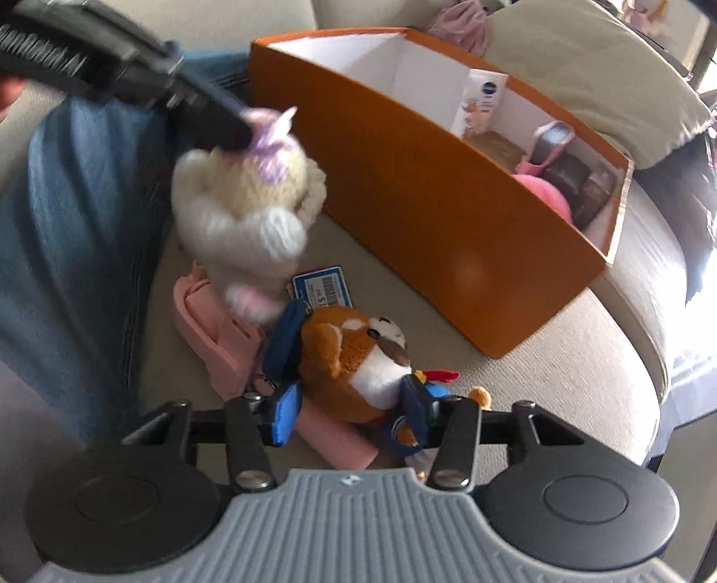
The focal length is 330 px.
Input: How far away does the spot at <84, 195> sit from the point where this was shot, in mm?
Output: 155
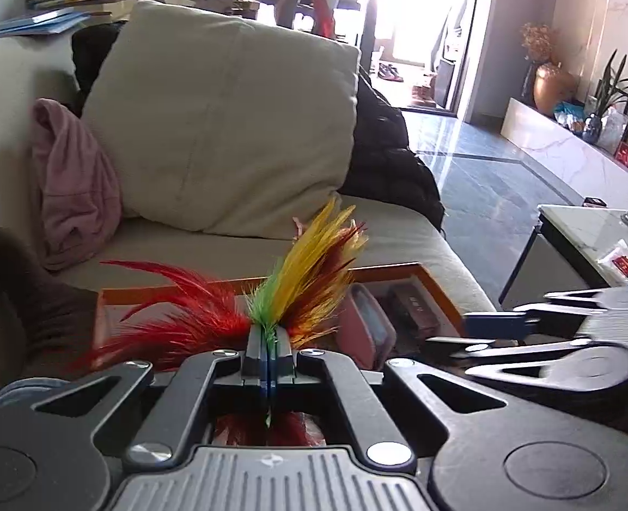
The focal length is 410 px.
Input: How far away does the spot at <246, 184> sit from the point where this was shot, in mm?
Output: 541
